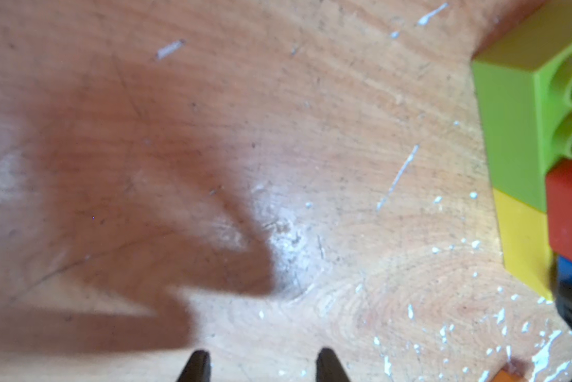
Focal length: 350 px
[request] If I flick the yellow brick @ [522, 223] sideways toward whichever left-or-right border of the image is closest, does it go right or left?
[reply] right
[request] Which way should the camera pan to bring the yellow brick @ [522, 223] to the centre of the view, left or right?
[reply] right
